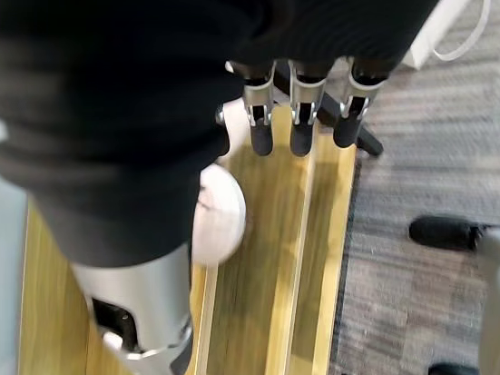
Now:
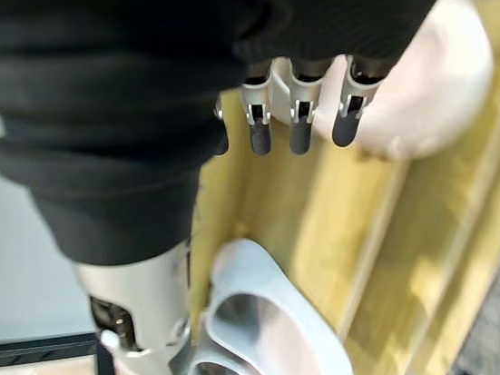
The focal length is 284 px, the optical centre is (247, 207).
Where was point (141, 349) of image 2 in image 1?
on the gripper
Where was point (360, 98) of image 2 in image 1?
on the gripper
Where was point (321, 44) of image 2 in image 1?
on the gripper
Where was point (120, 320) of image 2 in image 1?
on the gripper
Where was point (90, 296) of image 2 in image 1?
on the gripper
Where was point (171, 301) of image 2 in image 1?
on the gripper
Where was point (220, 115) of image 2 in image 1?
on the gripper
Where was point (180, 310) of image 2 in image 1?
on the gripper
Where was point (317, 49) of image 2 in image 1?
on the gripper
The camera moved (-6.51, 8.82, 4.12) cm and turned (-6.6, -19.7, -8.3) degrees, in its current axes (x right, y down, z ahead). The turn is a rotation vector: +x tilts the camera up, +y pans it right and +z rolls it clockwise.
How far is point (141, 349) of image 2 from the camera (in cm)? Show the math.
Same point in image 1: it moves with the camera, so can't triangulate
Depth ≈ 6.7 cm
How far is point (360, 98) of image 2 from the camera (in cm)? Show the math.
Same point in image 1: it moves with the camera, so can't triangulate
Depth ≈ 13.9 cm
